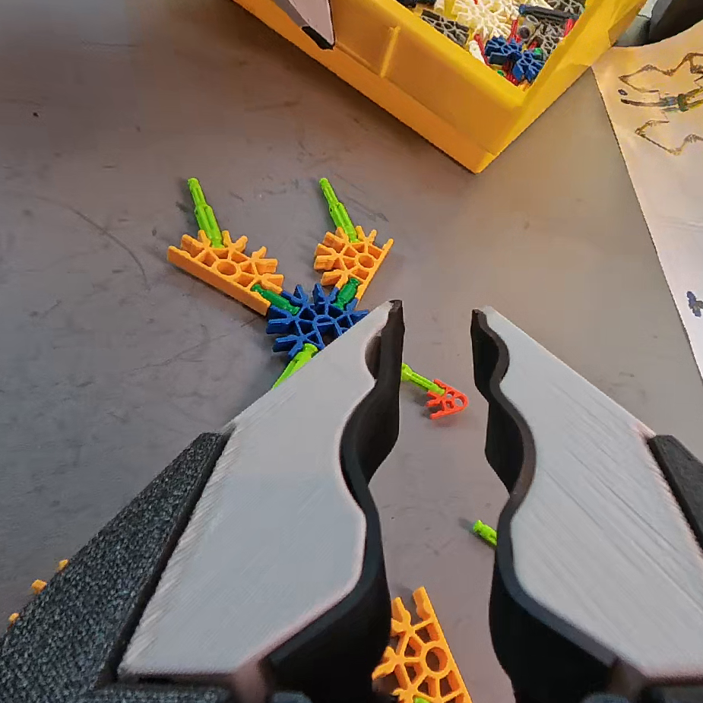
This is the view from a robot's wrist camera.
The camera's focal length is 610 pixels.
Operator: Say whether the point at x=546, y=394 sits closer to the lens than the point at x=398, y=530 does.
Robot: Yes
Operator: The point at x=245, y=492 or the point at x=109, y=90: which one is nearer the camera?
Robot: The point at x=245, y=492
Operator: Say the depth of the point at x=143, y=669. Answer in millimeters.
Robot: 66 millimeters
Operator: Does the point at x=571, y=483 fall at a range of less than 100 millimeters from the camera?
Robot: Yes
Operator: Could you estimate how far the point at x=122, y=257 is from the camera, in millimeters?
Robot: 218 millimeters
